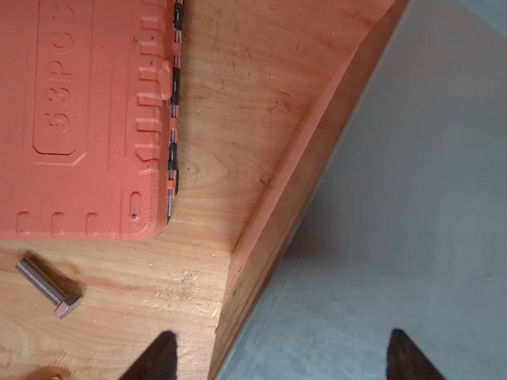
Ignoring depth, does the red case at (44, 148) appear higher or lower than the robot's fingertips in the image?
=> In the image, the red case at (44, 148) appears higher than the robot's fingertips.
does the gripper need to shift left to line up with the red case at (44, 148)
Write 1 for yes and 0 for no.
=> 1
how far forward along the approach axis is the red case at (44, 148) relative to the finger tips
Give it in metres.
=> I'd say 0.168 metres.
